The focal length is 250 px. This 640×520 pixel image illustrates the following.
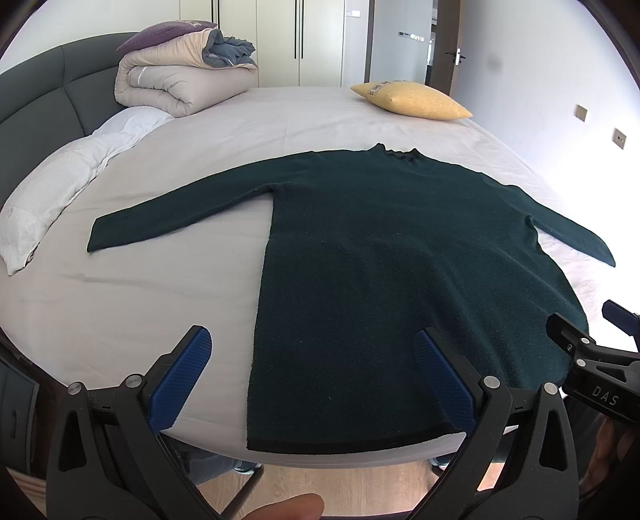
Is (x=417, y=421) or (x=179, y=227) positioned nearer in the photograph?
(x=417, y=421)

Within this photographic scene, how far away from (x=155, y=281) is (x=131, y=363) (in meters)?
0.12

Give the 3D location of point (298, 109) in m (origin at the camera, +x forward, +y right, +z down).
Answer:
(0.870, -0.058, -0.610)

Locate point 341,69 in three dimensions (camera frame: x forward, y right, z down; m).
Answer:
(2.029, 0.300, -2.008)

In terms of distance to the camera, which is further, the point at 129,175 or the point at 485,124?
the point at 485,124

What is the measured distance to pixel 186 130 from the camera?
29.92 inches

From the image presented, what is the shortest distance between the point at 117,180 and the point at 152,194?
0.810ft

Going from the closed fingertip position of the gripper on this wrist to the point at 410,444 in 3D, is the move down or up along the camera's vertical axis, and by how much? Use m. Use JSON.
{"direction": "down", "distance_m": 0.133}

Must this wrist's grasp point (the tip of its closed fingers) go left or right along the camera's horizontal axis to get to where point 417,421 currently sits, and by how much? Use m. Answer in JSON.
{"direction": "right", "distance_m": 0.096}

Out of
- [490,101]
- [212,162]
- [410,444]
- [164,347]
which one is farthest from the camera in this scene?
[490,101]

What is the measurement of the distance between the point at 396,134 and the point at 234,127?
52.2 centimetres

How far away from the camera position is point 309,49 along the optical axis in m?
1.83

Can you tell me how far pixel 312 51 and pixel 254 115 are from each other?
6.137ft

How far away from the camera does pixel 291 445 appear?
171 mm

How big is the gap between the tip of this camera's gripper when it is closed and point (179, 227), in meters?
0.33

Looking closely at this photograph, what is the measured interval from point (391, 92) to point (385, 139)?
47.5 cm

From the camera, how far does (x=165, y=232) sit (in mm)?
355

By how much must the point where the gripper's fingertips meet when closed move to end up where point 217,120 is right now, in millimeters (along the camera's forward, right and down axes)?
(689, -381, -591)

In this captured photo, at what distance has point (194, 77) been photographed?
3.136ft

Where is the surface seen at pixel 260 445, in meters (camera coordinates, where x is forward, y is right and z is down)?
(0.171, -0.047, 0.163)

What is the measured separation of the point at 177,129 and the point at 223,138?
0.38 m

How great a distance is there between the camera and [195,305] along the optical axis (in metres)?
0.27

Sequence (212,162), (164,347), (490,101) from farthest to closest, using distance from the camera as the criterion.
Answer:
(490,101)
(212,162)
(164,347)

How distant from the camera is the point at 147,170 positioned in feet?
1.73

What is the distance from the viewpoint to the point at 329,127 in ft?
2.24

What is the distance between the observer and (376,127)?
2.302 ft
